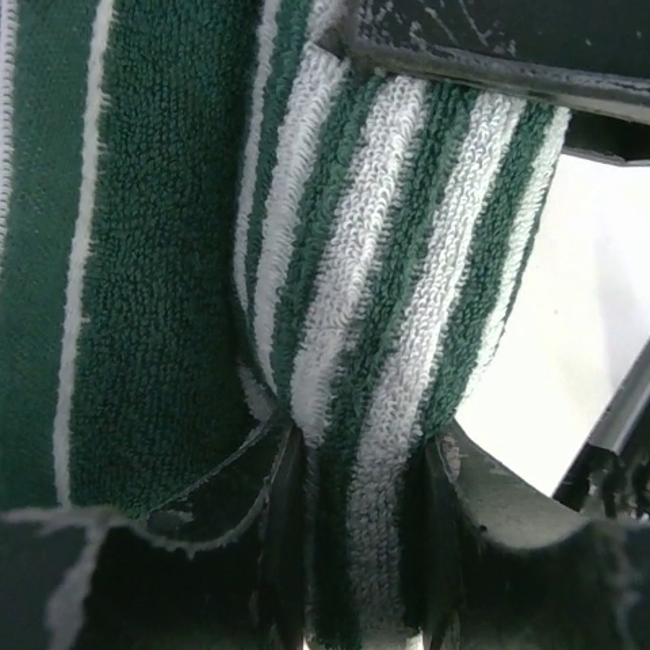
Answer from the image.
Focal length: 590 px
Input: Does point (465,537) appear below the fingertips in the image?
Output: yes
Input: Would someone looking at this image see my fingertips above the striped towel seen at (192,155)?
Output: no
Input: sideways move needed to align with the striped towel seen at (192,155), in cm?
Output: left 3.6 centimetres
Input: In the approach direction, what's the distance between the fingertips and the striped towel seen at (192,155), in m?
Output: around 0.026 metres
